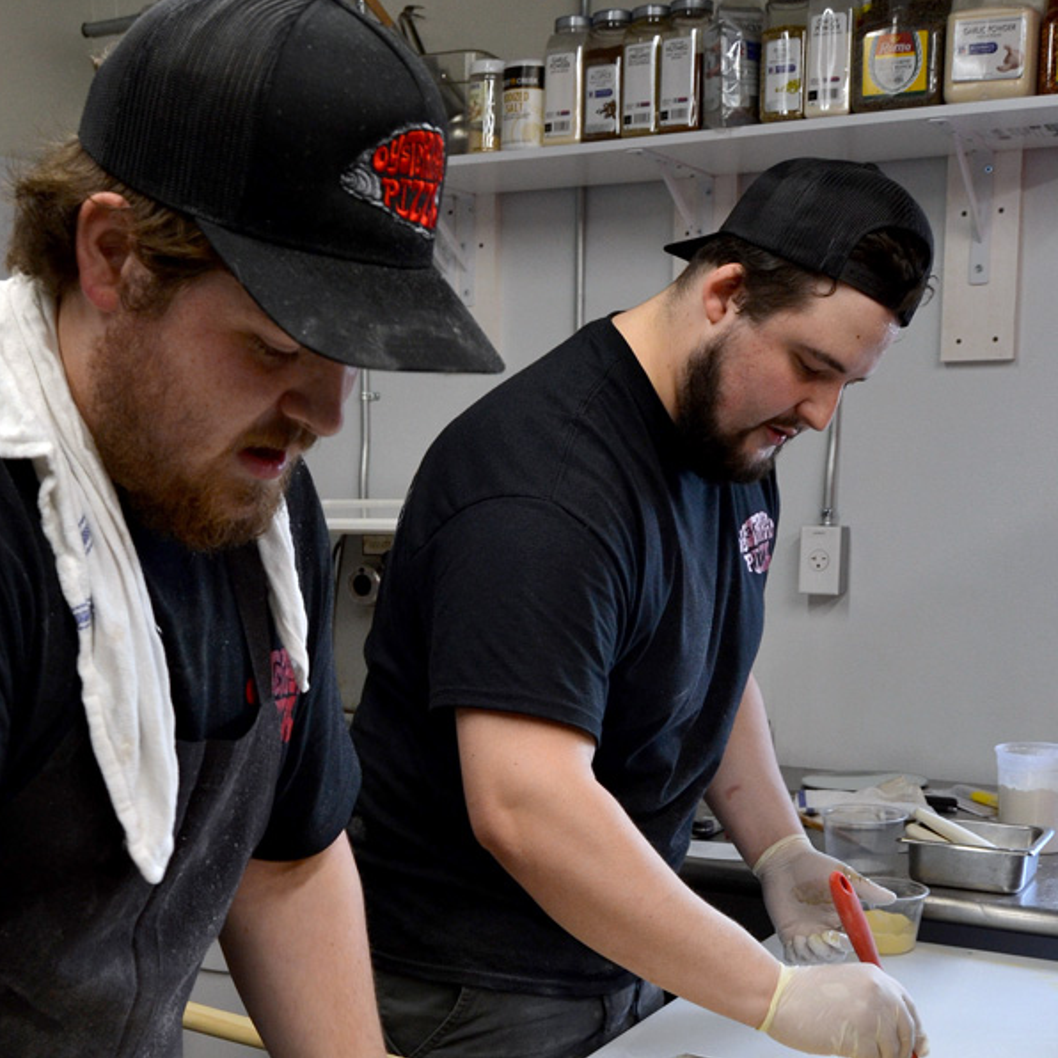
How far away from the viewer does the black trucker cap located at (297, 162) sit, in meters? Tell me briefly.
The black trucker cap located at (297, 162) is at a depth of 1.27 m.
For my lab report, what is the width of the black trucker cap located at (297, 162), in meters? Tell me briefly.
The real width of the black trucker cap located at (297, 162) is roughly 0.15 m.
